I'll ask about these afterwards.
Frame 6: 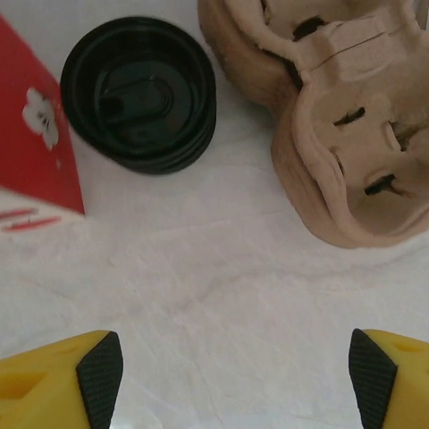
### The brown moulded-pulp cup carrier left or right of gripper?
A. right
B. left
A.

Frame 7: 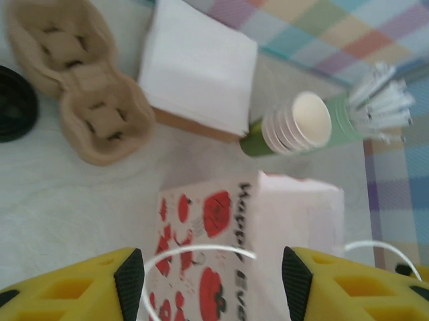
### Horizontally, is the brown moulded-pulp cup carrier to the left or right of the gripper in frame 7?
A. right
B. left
B.

